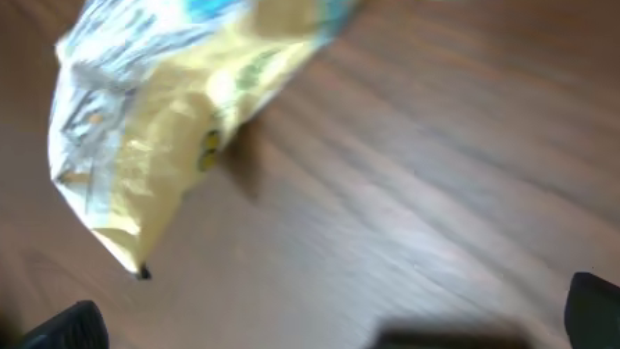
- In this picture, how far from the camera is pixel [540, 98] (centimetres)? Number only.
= 14.1
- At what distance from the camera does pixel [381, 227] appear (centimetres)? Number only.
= 18.8
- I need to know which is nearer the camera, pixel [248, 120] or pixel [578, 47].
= pixel [578, 47]
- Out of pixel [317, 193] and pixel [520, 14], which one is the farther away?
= pixel [317, 193]
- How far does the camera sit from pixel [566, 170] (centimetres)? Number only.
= 14.3
